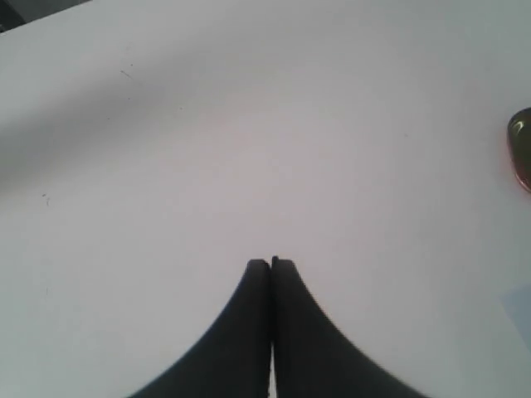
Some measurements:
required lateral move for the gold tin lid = right
